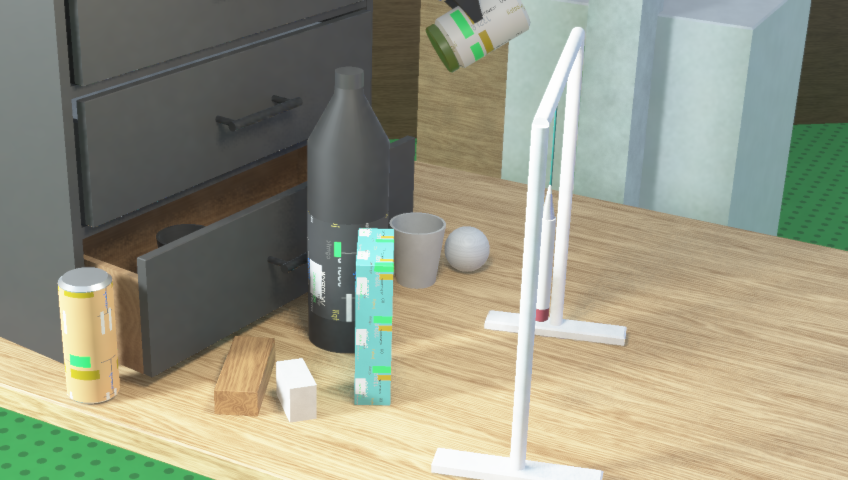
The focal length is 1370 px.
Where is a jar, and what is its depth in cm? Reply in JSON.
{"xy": [479, 36], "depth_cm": 188.9}
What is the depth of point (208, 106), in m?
1.50
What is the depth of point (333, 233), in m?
1.46
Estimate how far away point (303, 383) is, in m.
1.37
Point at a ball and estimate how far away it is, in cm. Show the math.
Pixel: (466, 249)
Edges: (445, 245), (488, 252)
Size in pixels = sqrt((488 - 445)^2 + (252 - 245)^2) = 44 px
Real size: about 5.4 cm
Depth = focal length * real size / size in pixels = 1370 * 5.4 / 44 = 168.1 cm
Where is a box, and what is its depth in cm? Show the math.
Pixel: (373, 316)
Edges: (371, 404), (375, 229)
Size in pixels = sqrt((375 - 371)^2 + (404 - 229)^2) = 175 px
Real size: about 18.0 cm
Depth = focal length * real size / size in pixels = 1370 * 18.0 / 175 = 140.9 cm
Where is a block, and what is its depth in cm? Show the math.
Pixel: (245, 376)
Edges: (222, 368), (267, 383)
Size in pixels = sqrt((267 - 222)^2 + (383 - 368)^2) = 47 px
Real size: about 5.1 cm
Depth = focal length * real size / size in pixels = 1370 * 5.1 / 47 = 148.7 cm
